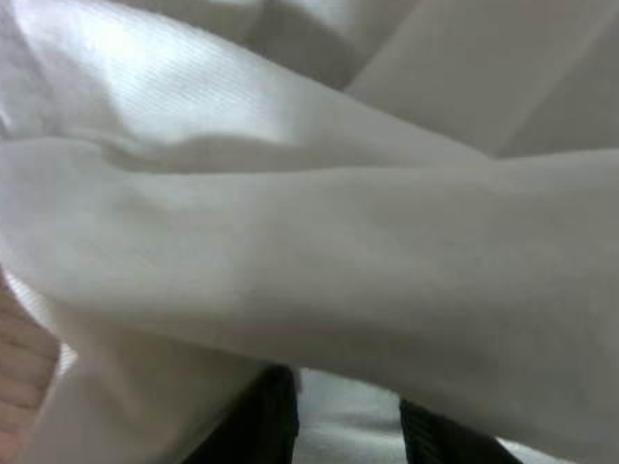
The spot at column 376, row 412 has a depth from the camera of 9.5 centimetres.
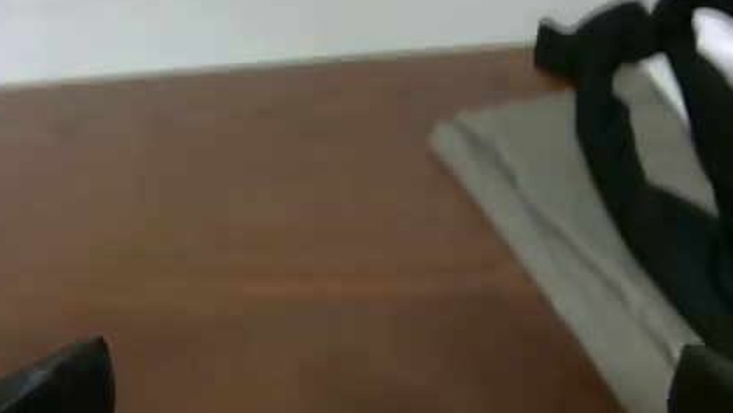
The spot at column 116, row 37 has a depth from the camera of 59.8 centimetres.
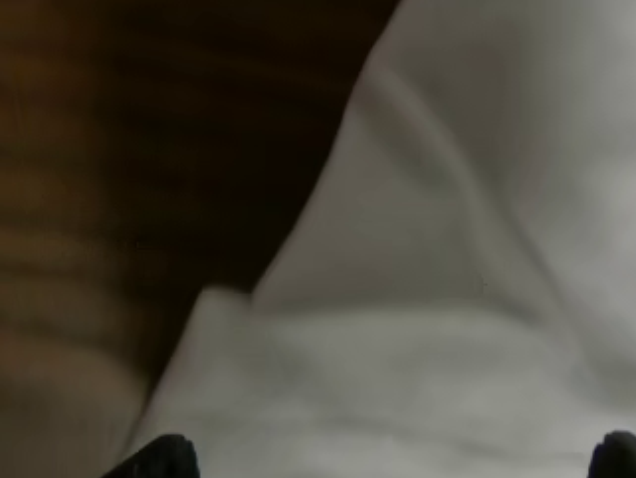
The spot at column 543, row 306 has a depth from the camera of 13.4 centimetres.
